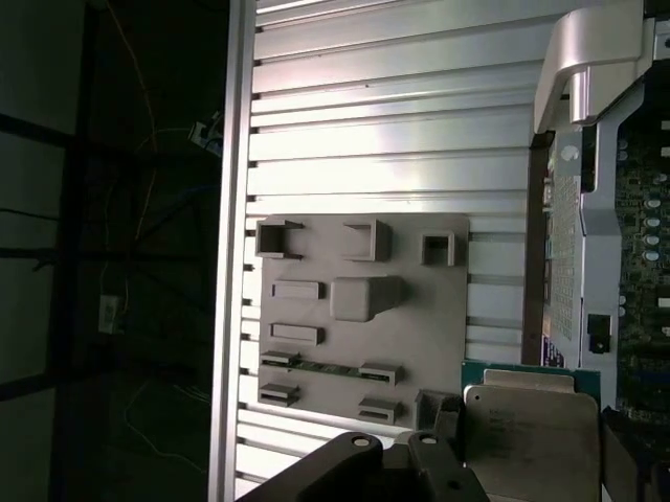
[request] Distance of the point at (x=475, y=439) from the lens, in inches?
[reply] 5.9 inches
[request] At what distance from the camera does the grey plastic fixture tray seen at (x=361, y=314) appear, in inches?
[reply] 9.5 inches
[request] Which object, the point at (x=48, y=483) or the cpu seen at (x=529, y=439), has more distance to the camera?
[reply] the point at (x=48, y=483)
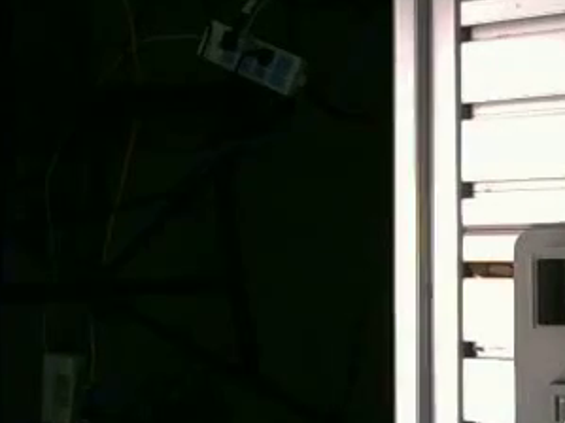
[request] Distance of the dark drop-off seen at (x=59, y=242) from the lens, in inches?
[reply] 66.1 inches
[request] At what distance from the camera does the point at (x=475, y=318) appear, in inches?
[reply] 13.4 inches
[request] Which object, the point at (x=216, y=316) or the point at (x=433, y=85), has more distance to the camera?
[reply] the point at (x=216, y=316)
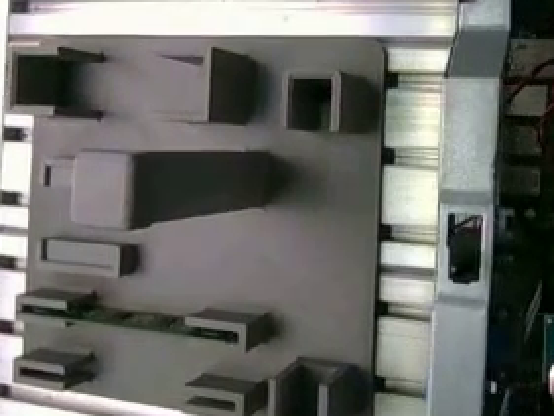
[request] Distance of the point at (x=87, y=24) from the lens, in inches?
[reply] 15.4 inches
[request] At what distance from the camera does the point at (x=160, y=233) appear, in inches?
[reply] 14.6 inches
